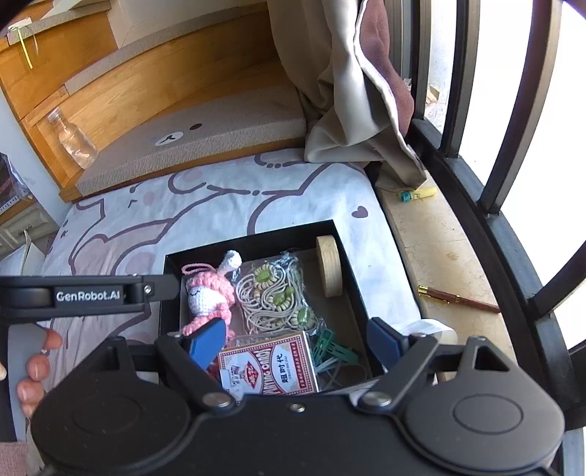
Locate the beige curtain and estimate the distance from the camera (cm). (x=348, y=92), 33.7 cm
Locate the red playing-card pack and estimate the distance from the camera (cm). (x=271, y=366), 22.6 cm
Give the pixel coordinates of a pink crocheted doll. (x=207, y=298)
